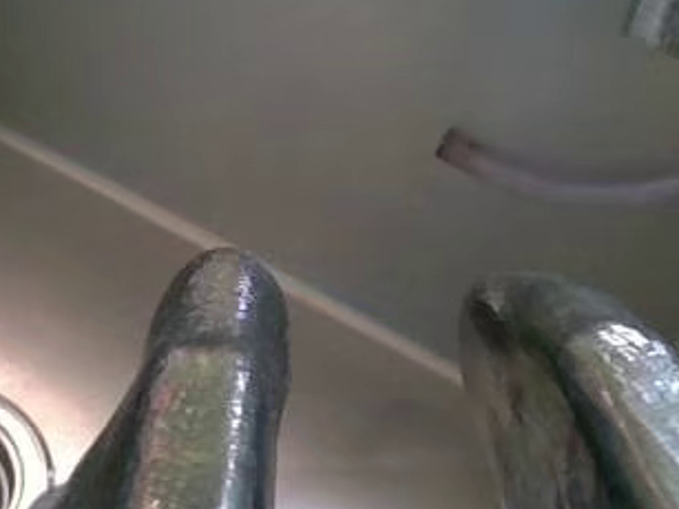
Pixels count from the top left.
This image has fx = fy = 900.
[request] Depth to the spot at pixel column 166, row 129, please. (in inches) Answer in JSON.
[reply] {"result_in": 17.6}
[request] Tell me if the spot at pixel column 357, row 372 is nearer to the camera than 30 inches. Answer in JSON.
[reply] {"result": true}
[request] Tell me whether the spot at pixel column 394, row 456 is closer to the camera than the spot at pixel column 56, row 178. Answer in JSON.
[reply] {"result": true}
[request] The spot at pixel column 160, row 248 and the spot at pixel column 489, row 40: which of them is farther from the lens? Answer in JSON.
[reply] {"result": "spot at pixel column 160, row 248"}
[request] Need depth of the spot at pixel column 587, row 483 from the camera. (in inches) Answer in JSON.
[reply] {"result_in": 2.7}
[request] How far from the spot at pixel column 56, row 178 is the spot at pixel column 489, row 40 in inches? Answer in JSON.
[reply] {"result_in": 9.9}
